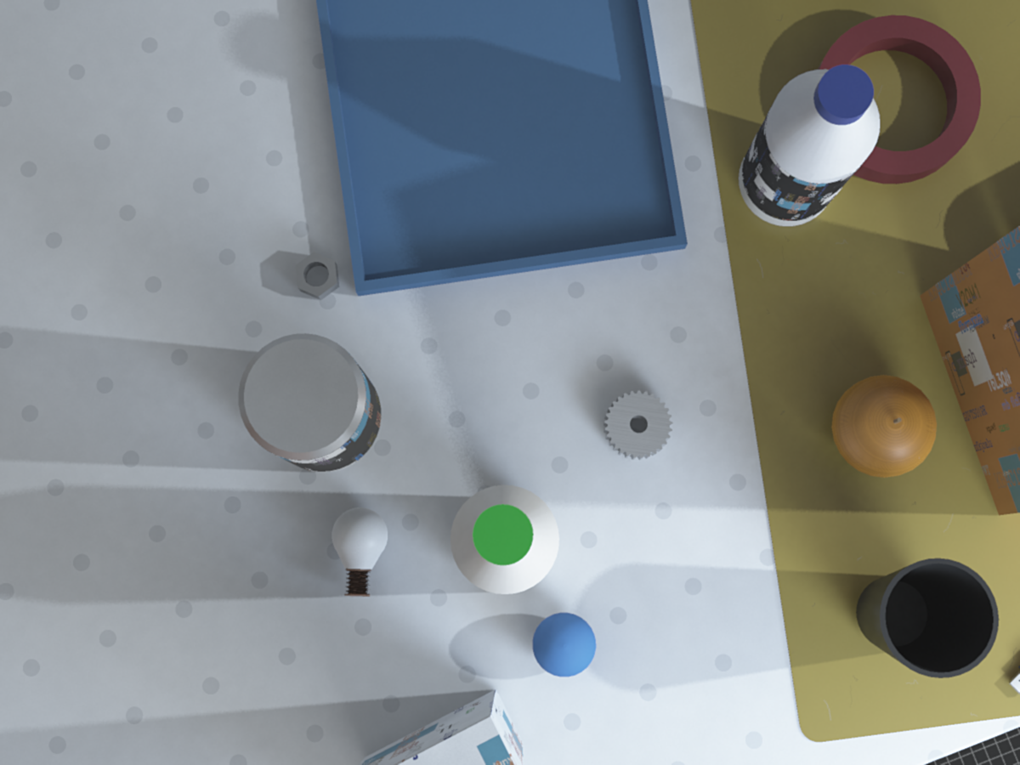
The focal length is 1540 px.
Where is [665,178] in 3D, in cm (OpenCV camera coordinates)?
(10.2, -13.3, 100.4)

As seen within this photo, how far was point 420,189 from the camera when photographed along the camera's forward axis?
1012mm

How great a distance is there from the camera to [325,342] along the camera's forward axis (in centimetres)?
89.3

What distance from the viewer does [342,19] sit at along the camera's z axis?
1.027m

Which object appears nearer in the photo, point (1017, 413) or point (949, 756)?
point (1017, 413)

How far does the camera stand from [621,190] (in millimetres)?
1012

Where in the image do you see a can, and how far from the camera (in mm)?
(309, 403), 887 mm

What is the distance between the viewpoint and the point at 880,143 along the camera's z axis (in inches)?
40.03

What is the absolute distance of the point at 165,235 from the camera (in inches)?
39.86

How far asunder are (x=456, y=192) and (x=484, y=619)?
278 millimetres

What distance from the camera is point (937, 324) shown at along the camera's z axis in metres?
0.985

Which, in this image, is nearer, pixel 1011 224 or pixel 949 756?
pixel 1011 224

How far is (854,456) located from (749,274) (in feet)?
0.462

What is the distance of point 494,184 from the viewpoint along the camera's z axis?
101.3cm

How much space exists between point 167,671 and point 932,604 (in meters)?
0.483

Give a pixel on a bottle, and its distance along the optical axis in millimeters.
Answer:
(504,539), 757 millimeters

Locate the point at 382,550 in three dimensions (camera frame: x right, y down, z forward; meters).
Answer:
(-0.080, 0.105, 0.965)

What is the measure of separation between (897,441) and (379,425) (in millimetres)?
323

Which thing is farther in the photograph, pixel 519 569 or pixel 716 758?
pixel 716 758
